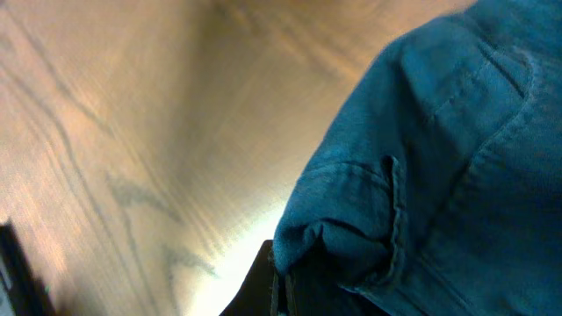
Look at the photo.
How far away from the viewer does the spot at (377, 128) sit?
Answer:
~18.9 cm
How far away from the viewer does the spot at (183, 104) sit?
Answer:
~29.0 cm
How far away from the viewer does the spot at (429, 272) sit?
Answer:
~17.9 cm
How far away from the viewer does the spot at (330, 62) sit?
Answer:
~23.2 cm
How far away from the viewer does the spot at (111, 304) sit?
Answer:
~28.4 cm
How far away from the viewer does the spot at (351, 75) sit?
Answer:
~22.3 cm
